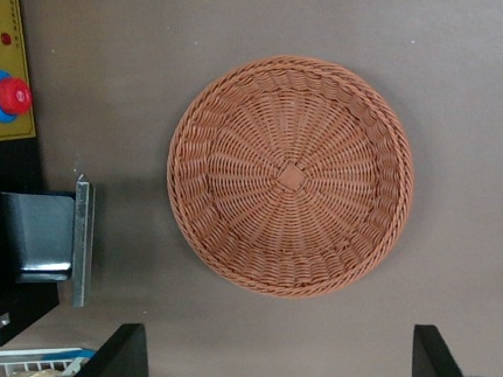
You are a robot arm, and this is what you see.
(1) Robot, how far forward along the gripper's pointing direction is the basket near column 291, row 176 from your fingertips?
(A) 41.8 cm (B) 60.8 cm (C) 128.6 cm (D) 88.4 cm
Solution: A
